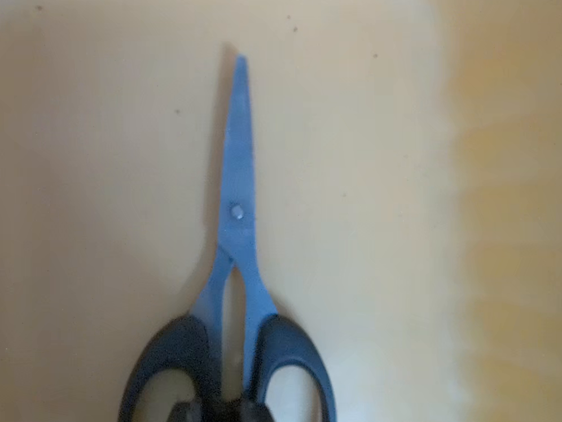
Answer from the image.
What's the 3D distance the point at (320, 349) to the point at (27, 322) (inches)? Just about 3.4 inches.
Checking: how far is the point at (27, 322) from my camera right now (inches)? It's about 3.7 inches away.
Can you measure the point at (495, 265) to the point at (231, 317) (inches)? 3.3 inches
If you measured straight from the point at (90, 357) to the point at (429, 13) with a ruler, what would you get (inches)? My estimate is 5.6 inches.
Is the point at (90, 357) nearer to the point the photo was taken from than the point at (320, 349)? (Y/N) Y
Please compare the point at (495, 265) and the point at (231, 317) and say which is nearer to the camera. The point at (231, 317), I think.
